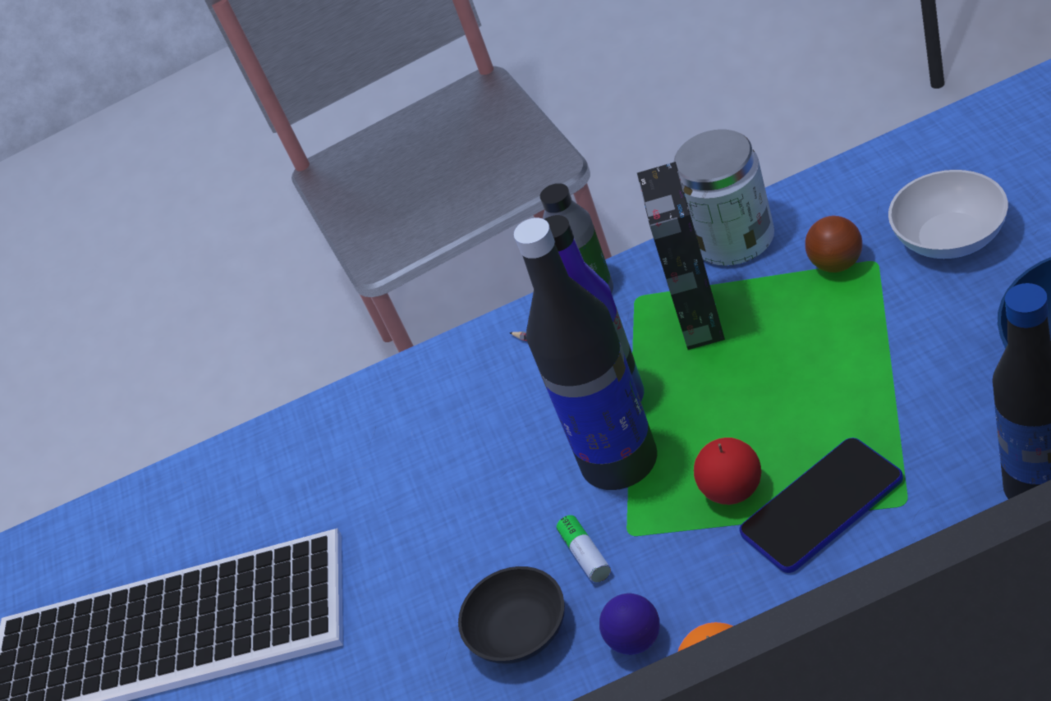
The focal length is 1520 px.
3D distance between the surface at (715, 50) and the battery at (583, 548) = 2.24 m
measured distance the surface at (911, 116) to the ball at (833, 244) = 1.69 m
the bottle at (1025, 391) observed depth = 1.18 m
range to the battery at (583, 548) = 1.36 m
